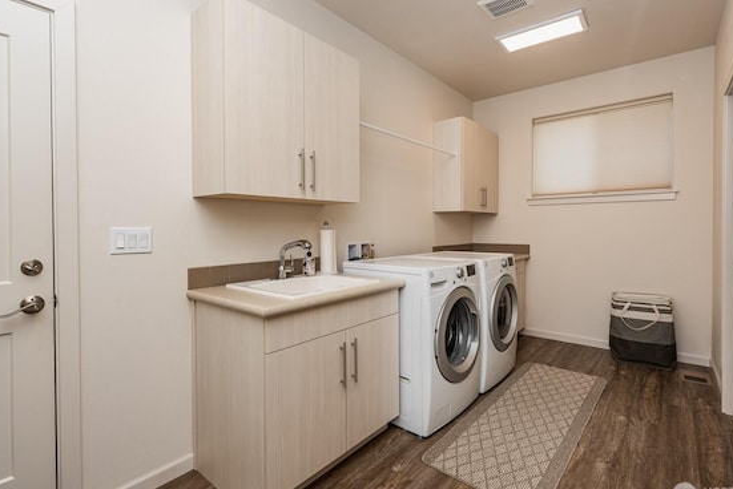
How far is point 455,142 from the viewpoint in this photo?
11.0 ft

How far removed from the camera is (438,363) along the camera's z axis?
2.04m

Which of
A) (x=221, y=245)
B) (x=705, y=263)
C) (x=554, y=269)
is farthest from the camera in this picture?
(x=554, y=269)

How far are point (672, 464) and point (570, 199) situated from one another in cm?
236

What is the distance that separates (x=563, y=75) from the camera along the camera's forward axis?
3.38 meters

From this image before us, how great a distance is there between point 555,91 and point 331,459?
12.2 ft

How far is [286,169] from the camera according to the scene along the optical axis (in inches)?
70.4

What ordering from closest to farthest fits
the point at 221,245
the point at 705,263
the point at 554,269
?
the point at 221,245 → the point at 705,263 → the point at 554,269

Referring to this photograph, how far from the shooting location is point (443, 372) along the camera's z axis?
2.09 metres

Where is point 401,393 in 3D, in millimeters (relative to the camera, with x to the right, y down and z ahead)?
(196, 839, 2110)

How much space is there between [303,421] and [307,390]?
0.13 metres

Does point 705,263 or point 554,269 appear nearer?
point 705,263

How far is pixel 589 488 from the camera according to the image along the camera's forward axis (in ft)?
5.36

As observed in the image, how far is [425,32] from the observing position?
2.65 metres

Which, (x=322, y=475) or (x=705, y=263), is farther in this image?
(x=705, y=263)

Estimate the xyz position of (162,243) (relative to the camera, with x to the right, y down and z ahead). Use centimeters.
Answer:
(-92, -1, 168)

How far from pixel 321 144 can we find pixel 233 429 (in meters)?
1.39

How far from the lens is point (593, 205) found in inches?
135

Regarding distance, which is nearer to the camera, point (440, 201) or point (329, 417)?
point (329, 417)

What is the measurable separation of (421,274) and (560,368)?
1767mm

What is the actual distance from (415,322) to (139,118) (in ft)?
5.39

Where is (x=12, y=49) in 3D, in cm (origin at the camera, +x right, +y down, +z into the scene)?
(-123, -68, 126)

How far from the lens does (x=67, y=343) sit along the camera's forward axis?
143 cm
